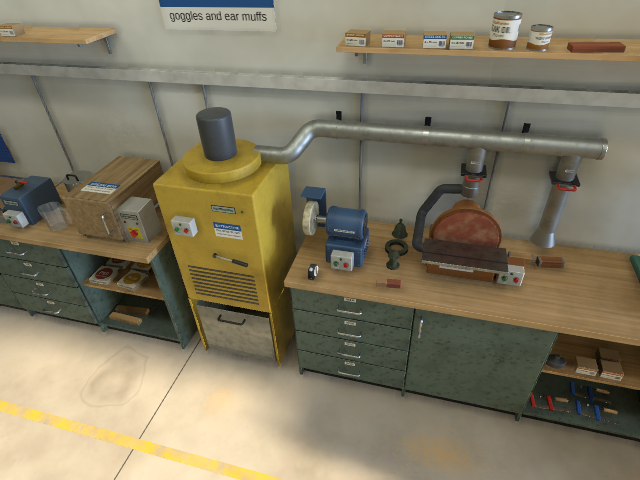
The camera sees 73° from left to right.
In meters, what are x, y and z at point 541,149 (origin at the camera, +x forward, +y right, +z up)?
(1.950, 1.001, 0.409)

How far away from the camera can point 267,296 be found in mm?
2405

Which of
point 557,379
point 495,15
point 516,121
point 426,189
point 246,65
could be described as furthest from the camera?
point 557,379

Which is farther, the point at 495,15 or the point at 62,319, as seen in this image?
the point at 62,319

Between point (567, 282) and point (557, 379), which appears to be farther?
point (557, 379)

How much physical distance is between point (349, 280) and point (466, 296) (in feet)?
1.855

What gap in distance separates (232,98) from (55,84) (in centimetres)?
116.0

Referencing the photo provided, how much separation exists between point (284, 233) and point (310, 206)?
391 millimetres

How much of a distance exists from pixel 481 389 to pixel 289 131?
1.744 m

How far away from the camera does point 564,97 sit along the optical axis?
6.118 ft

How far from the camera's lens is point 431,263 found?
1.995 meters

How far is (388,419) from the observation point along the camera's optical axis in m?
2.480

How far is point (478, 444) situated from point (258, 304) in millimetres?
1426

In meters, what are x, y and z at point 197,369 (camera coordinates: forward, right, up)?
(2.803, -0.795, -0.841)

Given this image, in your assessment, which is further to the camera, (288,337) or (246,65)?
(288,337)

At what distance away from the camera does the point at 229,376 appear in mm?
2751

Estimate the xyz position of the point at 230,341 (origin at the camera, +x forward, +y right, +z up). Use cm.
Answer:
(278.9, -57.8, -65.6)

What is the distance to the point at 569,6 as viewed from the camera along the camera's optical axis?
170.1 cm

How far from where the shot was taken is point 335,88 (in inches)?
83.11

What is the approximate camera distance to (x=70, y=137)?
2.822 meters

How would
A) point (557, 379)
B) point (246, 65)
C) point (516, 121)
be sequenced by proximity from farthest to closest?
point (557, 379)
point (246, 65)
point (516, 121)

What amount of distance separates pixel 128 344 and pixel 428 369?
2.020m

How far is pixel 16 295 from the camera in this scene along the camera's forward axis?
3064mm
